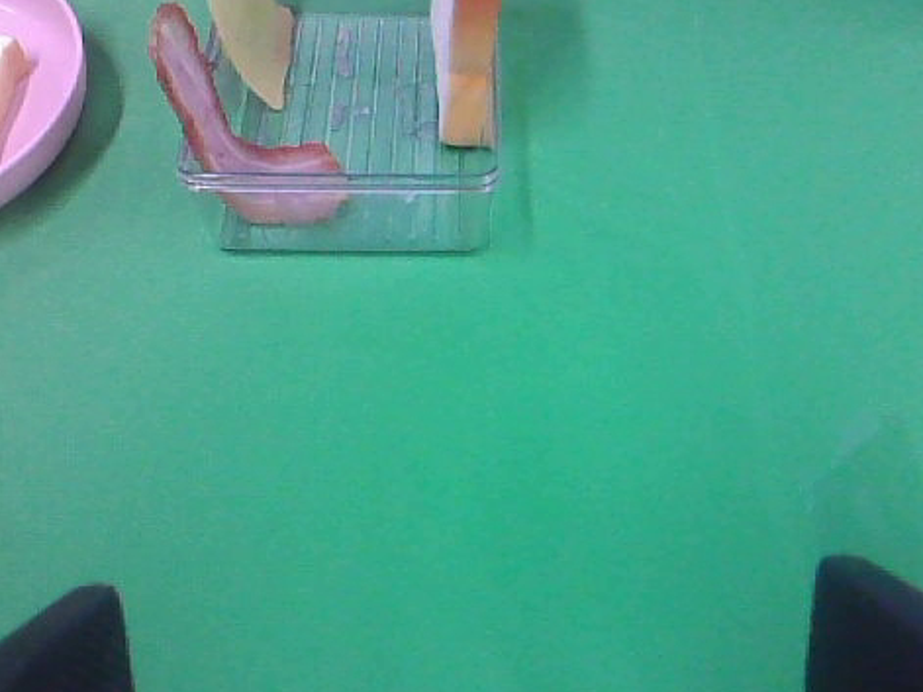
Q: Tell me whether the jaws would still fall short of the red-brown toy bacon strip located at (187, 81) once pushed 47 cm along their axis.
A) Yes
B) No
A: B
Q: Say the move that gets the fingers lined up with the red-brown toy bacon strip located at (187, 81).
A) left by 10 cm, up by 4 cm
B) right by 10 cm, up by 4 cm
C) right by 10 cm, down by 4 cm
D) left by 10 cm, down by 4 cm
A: A
